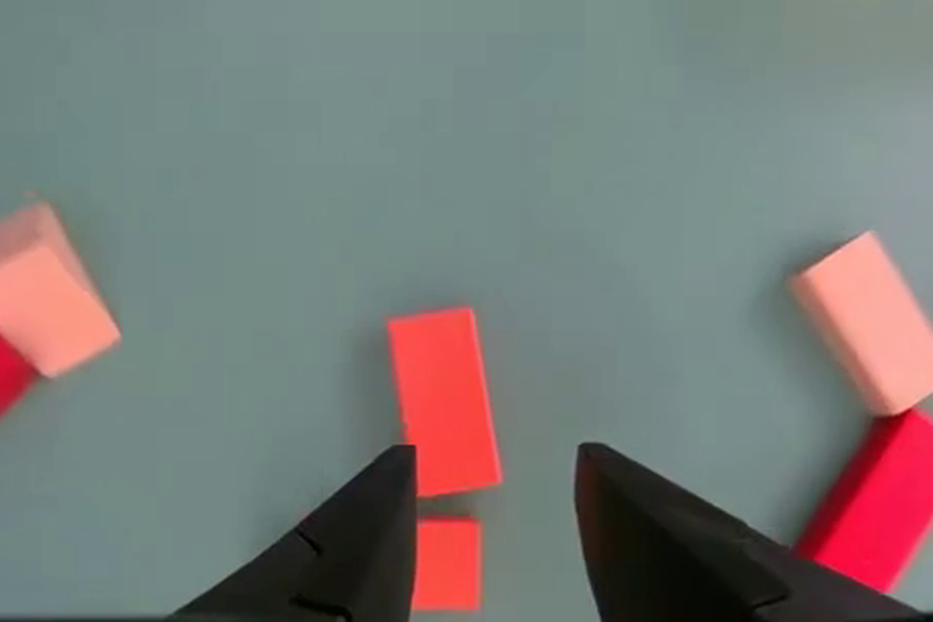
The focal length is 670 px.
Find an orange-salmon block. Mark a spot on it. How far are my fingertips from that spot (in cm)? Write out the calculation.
Where the fingertips would meet: pixel (514, 480), depth ≈ 10.9 cm
Orange-salmon block: pixel (853, 295), depth ≈ 23.9 cm
Forward = object depth - fingertip depth = 23.9 - 10.9 = 13.0 cm
Right of the fingertips ≈ 13.4 cm
Down from the fingertips ≈ -4.4 cm
Distance = √(forward² + right² + down²) = √(13.0² + 13.4² + (-4.4)²) = 19.2 cm
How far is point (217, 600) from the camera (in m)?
0.061
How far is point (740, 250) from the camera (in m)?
0.253
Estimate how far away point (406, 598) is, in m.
0.093
